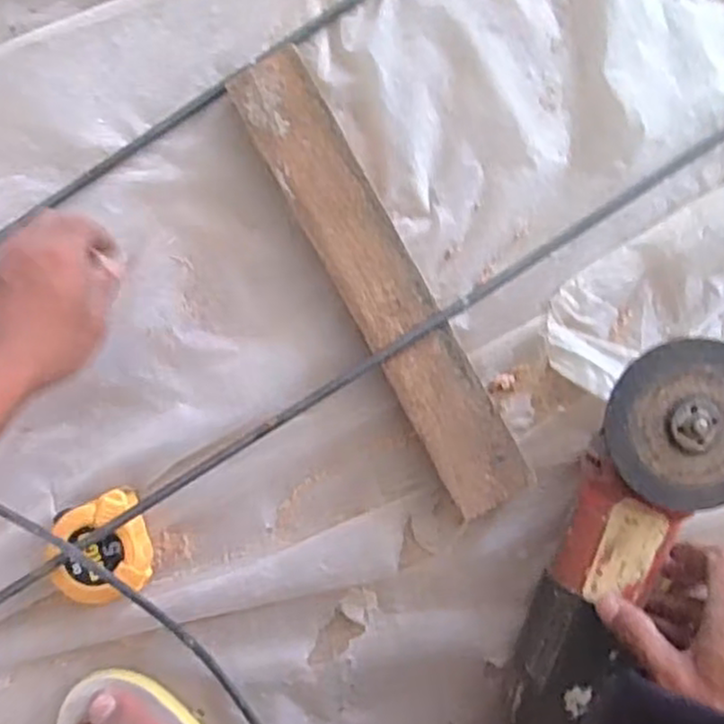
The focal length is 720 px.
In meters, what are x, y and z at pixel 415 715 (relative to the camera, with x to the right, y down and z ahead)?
(0.037, 0.246, 0.500)

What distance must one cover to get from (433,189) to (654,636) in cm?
31.1

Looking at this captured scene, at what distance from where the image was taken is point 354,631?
0.50 meters

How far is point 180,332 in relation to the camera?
1.658 feet

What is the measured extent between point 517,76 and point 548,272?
13.6cm

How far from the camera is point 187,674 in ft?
1.68

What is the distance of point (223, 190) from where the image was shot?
1.650 feet

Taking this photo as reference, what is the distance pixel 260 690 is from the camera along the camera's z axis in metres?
0.50

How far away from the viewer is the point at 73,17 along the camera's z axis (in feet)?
1.68

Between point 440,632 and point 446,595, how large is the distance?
0.081ft

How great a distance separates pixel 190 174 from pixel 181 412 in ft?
0.55

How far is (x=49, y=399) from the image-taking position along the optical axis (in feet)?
1.66

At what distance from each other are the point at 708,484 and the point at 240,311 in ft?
1.04

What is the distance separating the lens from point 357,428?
1.640ft

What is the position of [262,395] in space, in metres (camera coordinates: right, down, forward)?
(-0.070, 0.024, 0.504)

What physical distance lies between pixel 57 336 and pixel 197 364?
131mm

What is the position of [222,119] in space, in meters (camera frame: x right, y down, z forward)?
(-0.099, -0.172, 0.509)

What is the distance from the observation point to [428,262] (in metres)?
0.50
